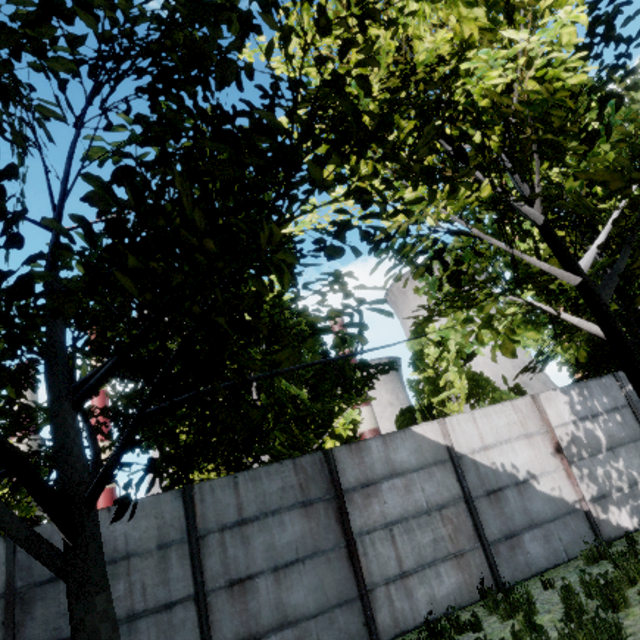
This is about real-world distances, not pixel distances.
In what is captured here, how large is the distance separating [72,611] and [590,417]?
1249cm

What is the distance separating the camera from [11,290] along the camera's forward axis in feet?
9.99

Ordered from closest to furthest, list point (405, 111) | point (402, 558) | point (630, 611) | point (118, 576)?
1. point (405, 111)
2. point (630, 611)
3. point (118, 576)
4. point (402, 558)

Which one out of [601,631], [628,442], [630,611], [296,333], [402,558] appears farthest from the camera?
[296,333]

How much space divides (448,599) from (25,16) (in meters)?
11.1

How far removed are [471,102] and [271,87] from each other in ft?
5.65

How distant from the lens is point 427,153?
2.67 m

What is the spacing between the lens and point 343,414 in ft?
49.3

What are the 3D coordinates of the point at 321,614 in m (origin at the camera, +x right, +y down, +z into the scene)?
(0.10, 5.52, 9.22)

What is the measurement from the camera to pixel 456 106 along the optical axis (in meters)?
3.88

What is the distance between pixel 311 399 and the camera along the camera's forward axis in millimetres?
14679

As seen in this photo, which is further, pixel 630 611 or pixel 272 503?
pixel 272 503

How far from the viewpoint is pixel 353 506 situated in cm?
1017

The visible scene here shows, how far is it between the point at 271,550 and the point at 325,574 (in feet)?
3.82

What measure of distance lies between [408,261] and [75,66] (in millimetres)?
3124

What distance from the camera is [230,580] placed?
9.19 m

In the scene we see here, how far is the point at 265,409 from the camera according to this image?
13.5 m

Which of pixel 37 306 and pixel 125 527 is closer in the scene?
pixel 37 306

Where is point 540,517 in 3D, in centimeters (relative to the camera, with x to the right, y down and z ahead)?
(519, 458, 1075)

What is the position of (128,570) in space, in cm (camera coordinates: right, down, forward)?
(-332, 441, 899)

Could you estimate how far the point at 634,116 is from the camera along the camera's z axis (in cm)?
509

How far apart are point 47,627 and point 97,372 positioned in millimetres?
6615

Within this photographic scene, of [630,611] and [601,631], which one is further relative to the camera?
[630,611]
